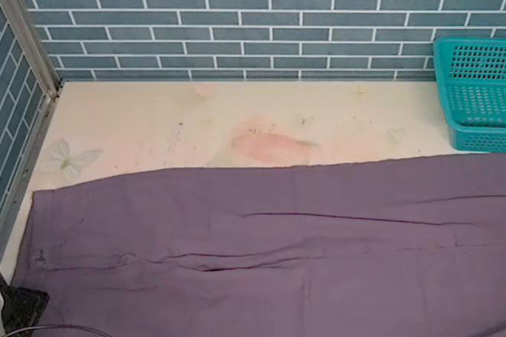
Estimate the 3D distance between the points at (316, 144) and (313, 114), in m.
0.08
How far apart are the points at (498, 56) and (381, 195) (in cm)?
41.5
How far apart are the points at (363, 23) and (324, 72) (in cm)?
16.3
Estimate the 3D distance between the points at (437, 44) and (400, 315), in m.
0.56
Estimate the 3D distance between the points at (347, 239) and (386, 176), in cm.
17.7
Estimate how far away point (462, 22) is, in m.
1.16
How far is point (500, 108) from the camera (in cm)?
119.4
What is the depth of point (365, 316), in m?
0.91
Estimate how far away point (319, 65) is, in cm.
124.7
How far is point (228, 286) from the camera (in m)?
0.92
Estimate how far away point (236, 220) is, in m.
1.00
